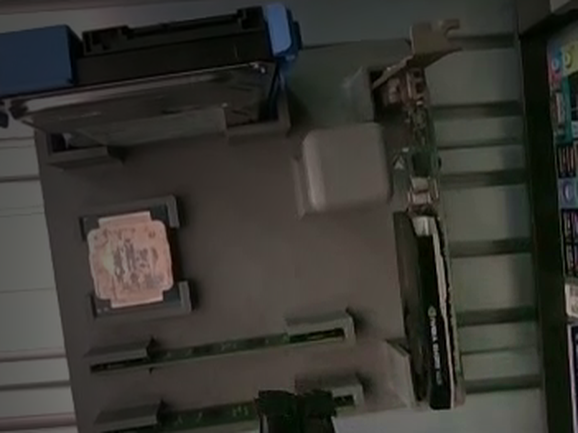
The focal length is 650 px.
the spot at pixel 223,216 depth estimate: 36.0 cm
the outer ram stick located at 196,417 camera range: 35.2 cm
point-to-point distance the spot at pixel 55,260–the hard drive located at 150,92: 17.2 cm
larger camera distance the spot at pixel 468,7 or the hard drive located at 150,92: the spot at pixel 468,7
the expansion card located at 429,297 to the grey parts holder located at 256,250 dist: 10.7 cm
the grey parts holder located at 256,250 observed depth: 36.2 cm
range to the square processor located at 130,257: 34.5 cm
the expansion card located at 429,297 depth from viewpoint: 29.5 cm
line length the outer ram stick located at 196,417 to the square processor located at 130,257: 9.4 cm
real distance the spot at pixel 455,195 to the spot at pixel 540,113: 6.4 cm
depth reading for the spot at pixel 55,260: 35.6 cm
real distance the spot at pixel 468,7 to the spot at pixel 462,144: 7.9 cm
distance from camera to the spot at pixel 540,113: 36.1 cm
